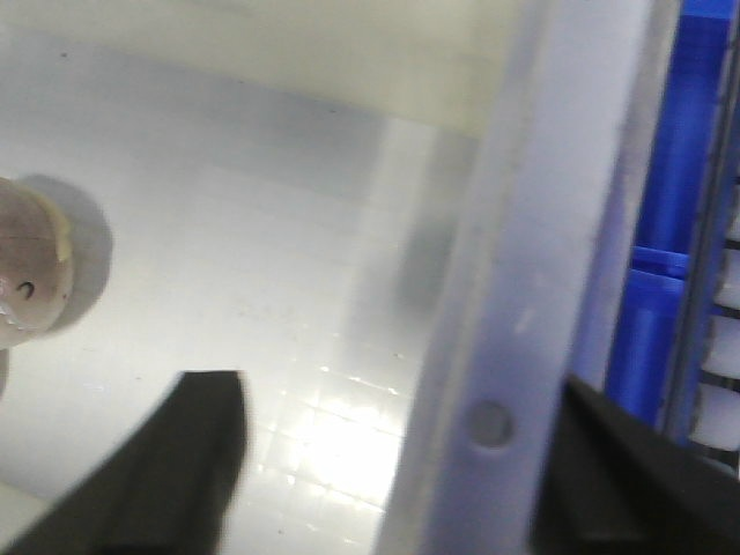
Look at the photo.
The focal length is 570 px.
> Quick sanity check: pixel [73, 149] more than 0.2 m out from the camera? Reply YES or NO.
YES.
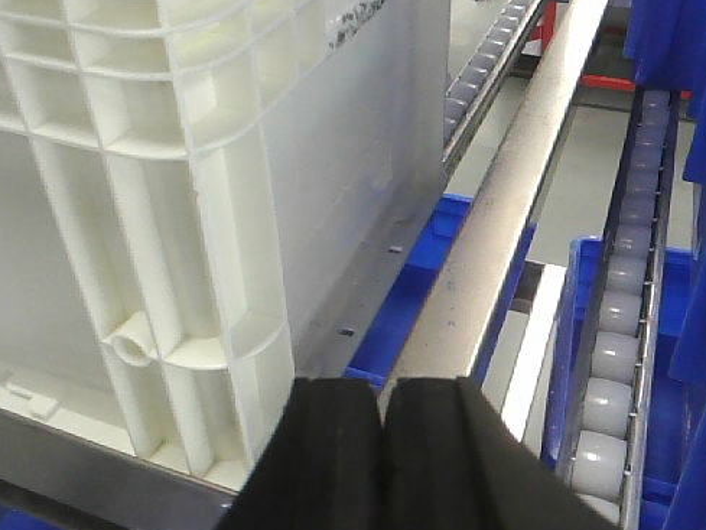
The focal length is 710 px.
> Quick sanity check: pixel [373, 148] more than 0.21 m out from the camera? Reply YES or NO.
YES.
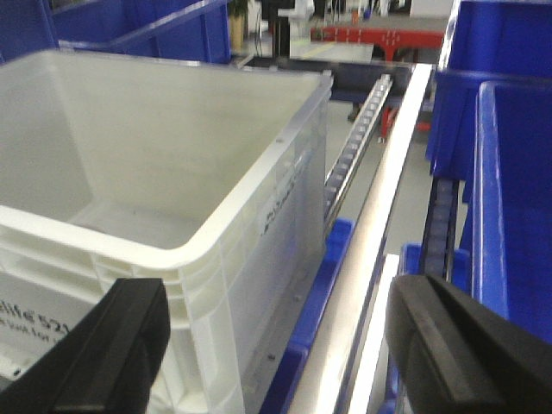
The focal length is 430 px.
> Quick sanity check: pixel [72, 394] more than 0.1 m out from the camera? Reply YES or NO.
NO.
